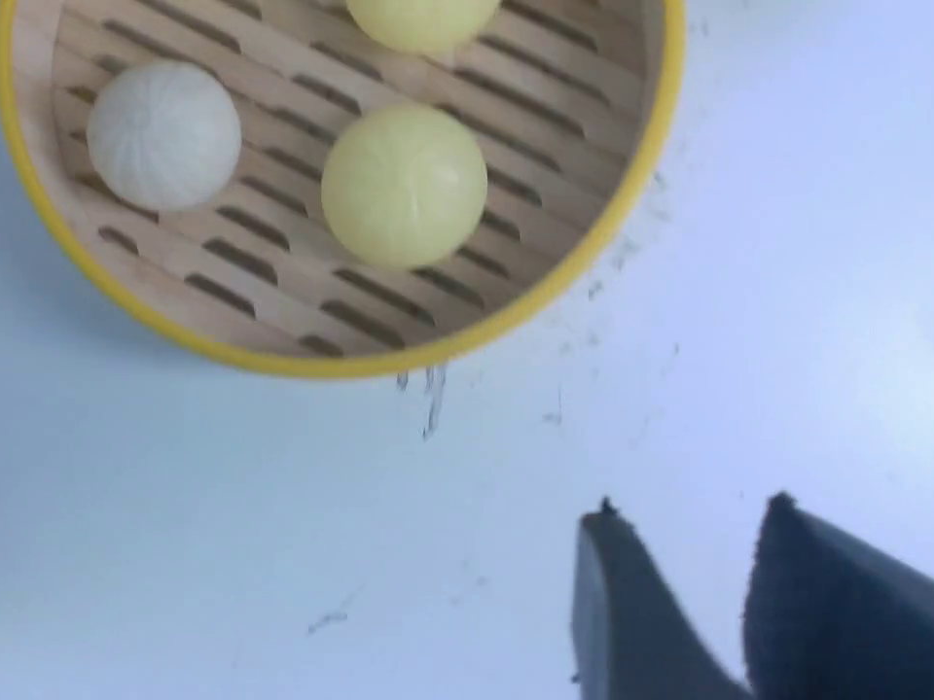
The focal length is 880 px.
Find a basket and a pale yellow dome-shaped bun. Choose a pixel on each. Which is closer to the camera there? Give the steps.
Basket: at (234, 275), depth ≈ 32.1 cm
Pale yellow dome-shaped bun: at (404, 191), depth ≈ 27.7 cm
Depths: 27.7 < 32.1
Closer: pale yellow dome-shaped bun
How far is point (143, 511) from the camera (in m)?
0.354
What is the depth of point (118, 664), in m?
0.357
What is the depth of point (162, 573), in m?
0.353
